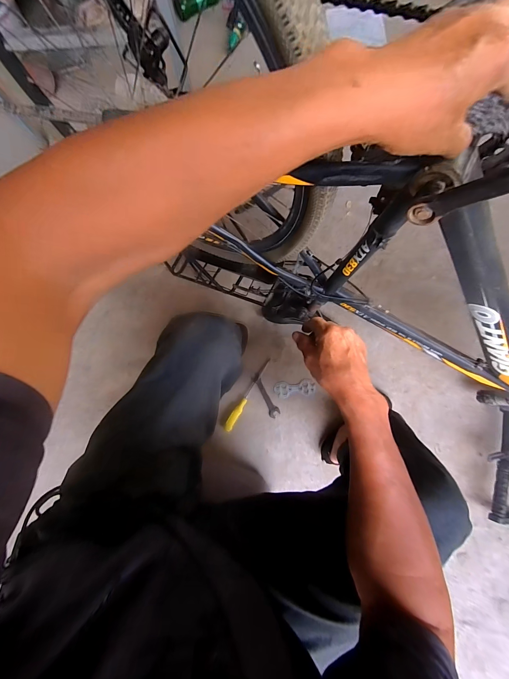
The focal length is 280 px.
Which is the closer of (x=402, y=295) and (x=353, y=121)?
(x=353, y=121)

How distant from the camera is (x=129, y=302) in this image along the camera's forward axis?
3.029ft

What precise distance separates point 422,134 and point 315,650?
520 mm

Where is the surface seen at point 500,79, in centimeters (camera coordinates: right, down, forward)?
(16.1, -17.0, 18.0)

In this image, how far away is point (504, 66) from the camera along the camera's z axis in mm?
173

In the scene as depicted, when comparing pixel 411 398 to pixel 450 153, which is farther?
pixel 411 398

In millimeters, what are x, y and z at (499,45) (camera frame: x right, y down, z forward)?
(147, -176, 165)

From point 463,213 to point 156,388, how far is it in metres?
0.43

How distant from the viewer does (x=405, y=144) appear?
19.6 centimetres

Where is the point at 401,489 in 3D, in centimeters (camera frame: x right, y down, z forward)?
(15.5, 15.8, 29.1)

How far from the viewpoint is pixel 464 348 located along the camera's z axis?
83.0cm

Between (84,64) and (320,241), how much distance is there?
1115mm

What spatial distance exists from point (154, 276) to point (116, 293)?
0.13 meters

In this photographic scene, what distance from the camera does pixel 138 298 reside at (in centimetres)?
92.6

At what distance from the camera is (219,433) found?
2.734ft

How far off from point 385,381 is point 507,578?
1.888 feet

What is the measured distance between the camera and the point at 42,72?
985 millimetres

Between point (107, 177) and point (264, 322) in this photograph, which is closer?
point (107, 177)

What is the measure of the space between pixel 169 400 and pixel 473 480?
884 mm

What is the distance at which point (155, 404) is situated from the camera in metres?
0.38

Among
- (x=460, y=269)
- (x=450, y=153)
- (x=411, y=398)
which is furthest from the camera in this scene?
(x=411, y=398)

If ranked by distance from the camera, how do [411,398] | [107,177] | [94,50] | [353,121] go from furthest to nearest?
[94,50] > [411,398] > [353,121] > [107,177]

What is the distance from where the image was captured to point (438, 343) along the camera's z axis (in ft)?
2.02
